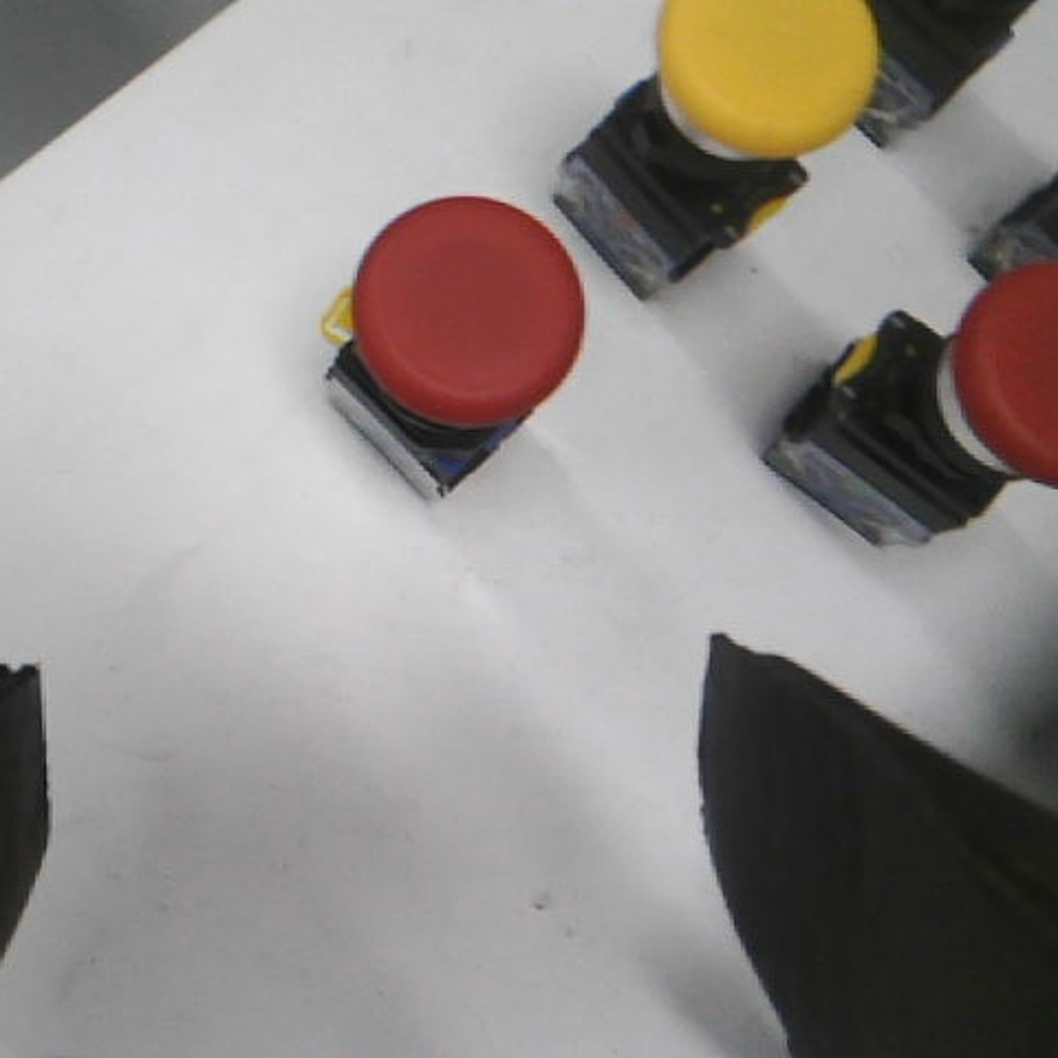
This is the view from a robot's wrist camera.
<question>Tell me the distance from the viewpoint to the red button at pixel [466, 303]. (in inches)</question>
<answer>6.9 inches</answer>
<question>Would you mind estimating how wide the red button at pixel [466, 303] is, in inches?</question>
<answer>1.5 inches</answer>
<question>What's the camera's distance to the yellow button at pixel [770, 78], in inches?</question>
<answer>7.2 inches</answer>
